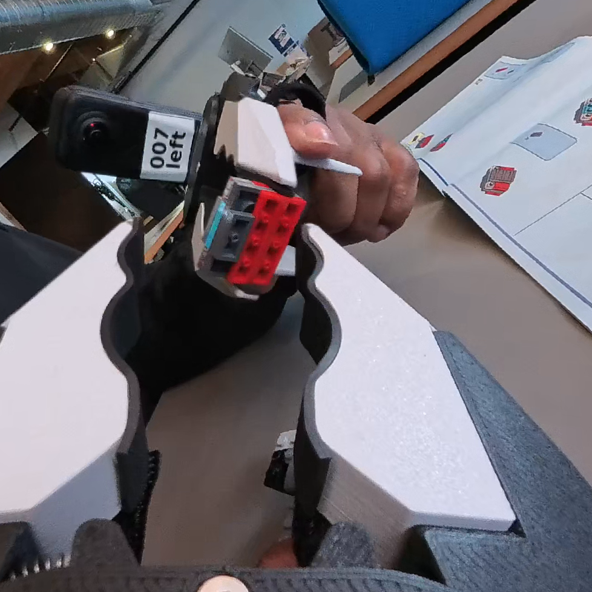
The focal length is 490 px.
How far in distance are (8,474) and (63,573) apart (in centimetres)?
1.9

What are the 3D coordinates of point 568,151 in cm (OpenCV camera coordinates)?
(13.7, -7.6, 27.5)

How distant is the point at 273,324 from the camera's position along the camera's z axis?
0.395m

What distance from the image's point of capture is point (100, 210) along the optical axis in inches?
95.51

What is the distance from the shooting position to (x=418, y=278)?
0.297 meters

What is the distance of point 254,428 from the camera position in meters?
0.293

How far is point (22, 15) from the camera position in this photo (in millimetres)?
3400

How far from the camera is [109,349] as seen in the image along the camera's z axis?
8.5 centimetres

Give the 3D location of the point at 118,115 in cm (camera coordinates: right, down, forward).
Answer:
(-9.9, -10.0, 25.2)

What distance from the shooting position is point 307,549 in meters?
0.184

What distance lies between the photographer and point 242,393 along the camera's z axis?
339 millimetres

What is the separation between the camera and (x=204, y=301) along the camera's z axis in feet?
1.287

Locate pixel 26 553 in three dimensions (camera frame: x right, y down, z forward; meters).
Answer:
(-0.035, 0.033, 0.059)
